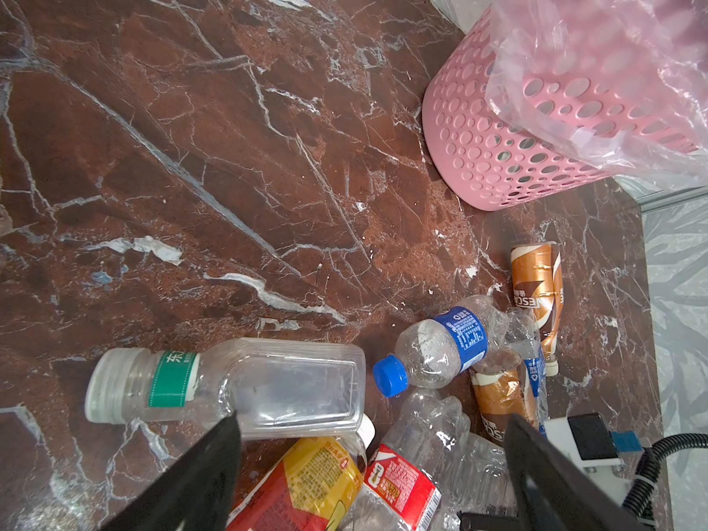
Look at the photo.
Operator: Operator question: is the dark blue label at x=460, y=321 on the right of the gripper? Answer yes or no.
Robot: Yes.
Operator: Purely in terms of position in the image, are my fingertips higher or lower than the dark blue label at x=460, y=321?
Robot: Lower.
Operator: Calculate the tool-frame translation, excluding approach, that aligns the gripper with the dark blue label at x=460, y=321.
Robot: Right 8.9 centimetres and down 8.9 centimetres.
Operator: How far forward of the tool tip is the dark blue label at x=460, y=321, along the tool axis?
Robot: 17.4 centimetres.
